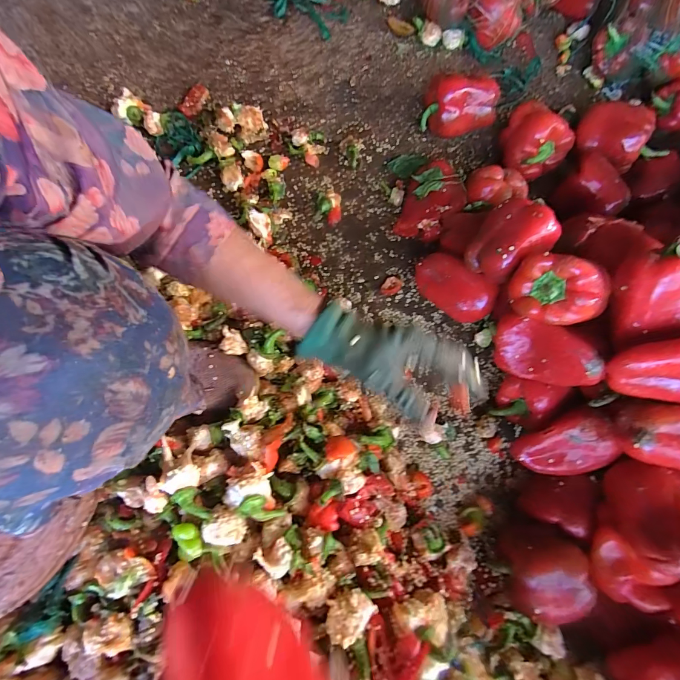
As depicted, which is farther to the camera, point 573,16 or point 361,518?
point 573,16

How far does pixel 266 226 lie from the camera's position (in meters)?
0.53

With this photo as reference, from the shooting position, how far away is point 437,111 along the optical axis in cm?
52.9

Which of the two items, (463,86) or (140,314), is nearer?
(140,314)

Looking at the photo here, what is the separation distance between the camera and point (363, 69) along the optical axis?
609mm

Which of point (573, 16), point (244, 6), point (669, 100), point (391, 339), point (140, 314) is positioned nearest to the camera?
point (140, 314)

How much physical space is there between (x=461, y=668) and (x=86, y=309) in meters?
0.47

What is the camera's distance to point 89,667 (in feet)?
1.06

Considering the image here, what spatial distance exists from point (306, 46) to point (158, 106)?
0.28 metres

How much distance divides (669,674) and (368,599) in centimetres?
27.2

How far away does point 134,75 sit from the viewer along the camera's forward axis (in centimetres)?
57.4

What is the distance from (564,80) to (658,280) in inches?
17.46

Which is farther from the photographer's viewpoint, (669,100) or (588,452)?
(669,100)

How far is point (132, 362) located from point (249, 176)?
0.52 m

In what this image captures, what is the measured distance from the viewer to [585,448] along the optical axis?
39.0cm

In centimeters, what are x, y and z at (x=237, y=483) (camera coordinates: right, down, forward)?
(-10.9, 15.4, 37.5)

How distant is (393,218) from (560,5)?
1.319 ft

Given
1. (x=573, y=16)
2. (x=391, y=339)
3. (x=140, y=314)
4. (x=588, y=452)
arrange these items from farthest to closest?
1. (x=573, y=16)
2. (x=588, y=452)
3. (x=391, y=339)
4. (x=140, y=314)

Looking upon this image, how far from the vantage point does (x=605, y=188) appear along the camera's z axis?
0.47 m

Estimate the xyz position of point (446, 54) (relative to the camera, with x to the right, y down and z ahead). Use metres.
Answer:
(0.179, -0.479, 0.588)

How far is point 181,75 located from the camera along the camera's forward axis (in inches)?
23.27

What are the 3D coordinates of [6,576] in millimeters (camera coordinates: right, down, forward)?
(-283, 201, 300)

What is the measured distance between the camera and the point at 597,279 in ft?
1.09
